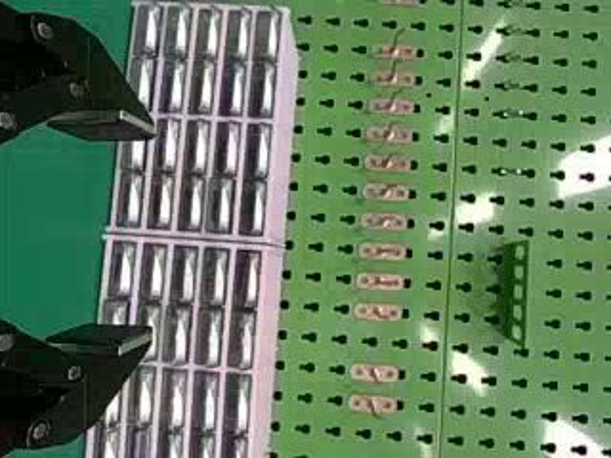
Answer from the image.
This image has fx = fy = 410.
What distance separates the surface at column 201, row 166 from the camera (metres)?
0.560 metres
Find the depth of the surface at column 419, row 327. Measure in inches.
26.2 inches
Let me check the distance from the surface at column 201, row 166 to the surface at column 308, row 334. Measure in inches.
12.9 inches
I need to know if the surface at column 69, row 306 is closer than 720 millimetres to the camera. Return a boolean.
true
